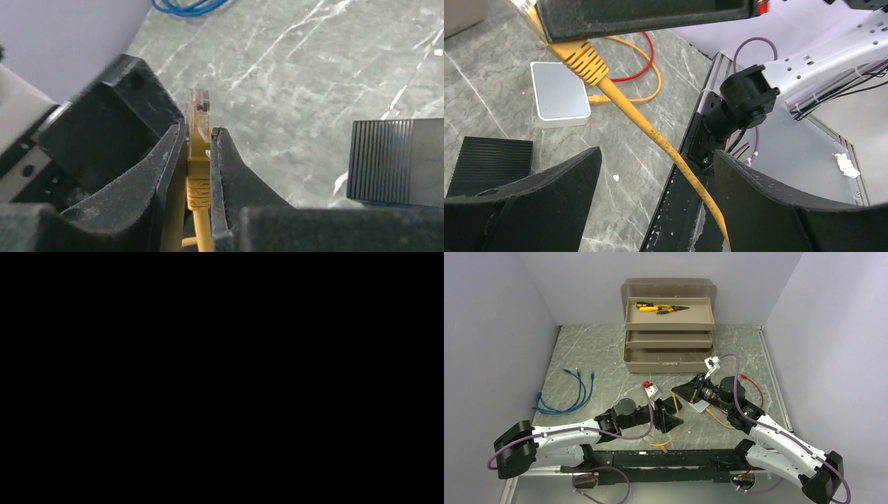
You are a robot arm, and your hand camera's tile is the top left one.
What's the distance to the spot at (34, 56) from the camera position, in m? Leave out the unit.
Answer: 0.718
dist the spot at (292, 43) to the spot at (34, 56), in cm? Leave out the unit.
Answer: 47.2
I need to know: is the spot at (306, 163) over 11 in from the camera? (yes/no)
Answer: Yes
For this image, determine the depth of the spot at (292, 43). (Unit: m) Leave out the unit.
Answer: 0.476
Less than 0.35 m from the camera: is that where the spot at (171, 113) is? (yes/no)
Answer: Yes
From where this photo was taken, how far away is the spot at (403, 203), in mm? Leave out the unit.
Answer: 322
